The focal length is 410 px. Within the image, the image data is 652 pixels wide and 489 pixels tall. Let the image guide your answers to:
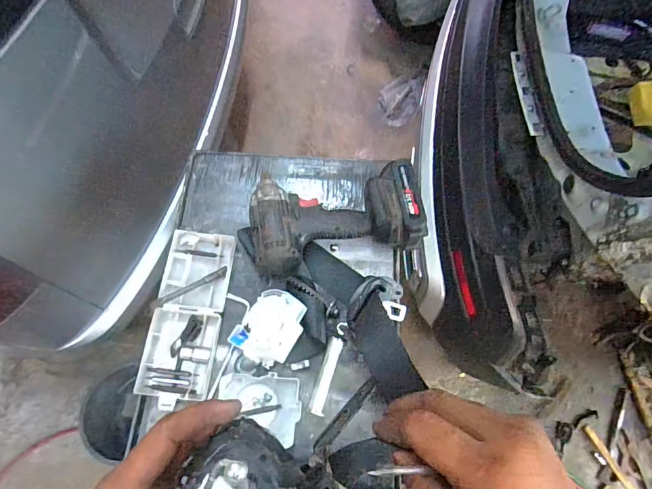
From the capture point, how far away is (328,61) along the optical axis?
1.970 metres

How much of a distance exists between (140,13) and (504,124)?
0.931 m

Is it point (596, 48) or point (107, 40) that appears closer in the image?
point (107, 40)

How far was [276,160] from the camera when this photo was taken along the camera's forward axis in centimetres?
64.6

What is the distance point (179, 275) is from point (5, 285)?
410 mm

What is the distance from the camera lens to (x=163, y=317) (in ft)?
1.783

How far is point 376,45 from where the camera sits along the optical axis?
2.016 metres

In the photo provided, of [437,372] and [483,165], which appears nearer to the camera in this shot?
[483,165]

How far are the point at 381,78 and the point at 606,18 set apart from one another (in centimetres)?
94.1

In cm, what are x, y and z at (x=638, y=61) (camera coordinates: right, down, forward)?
(88.7, -52.0, 115.4)

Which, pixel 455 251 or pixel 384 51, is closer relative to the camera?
pixel 455 251

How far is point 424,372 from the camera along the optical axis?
1.319m

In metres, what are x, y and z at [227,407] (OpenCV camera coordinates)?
(-0.066, 0.110, 0.274)

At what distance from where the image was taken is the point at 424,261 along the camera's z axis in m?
1.158

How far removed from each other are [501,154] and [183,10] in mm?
917

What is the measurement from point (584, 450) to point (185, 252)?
135.2 centimetres

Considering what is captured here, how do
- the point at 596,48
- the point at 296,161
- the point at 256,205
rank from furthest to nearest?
the point at 596,48 → the point at 296,161 → the point at 256,205

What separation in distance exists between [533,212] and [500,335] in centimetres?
31.7

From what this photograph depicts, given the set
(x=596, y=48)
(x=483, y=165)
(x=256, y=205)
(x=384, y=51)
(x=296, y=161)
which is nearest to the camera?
(x=256, y=205)

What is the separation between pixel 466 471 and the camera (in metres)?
0.222

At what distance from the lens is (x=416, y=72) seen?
5.851 ft

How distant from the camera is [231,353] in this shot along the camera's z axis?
1.744 ft

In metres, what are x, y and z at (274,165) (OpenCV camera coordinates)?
(-0.081, -0.124, 0.640)
